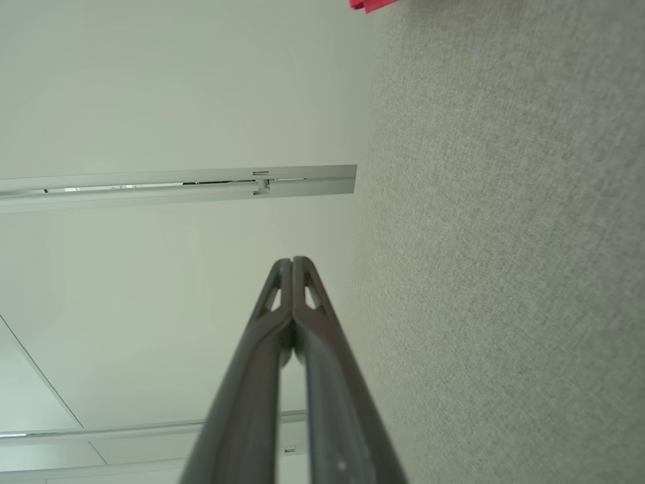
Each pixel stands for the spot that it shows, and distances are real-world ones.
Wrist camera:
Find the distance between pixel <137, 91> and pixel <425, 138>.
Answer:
around 569 millimetres
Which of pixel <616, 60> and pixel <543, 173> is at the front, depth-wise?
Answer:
pixel <616, 60>
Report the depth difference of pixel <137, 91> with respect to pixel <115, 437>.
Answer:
around -572 millimetres
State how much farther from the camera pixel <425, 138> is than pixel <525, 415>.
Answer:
around 67 millimetres
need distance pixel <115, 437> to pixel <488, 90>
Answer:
around 1529 millimetres
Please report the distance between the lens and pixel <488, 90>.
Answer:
around 177 millimetres
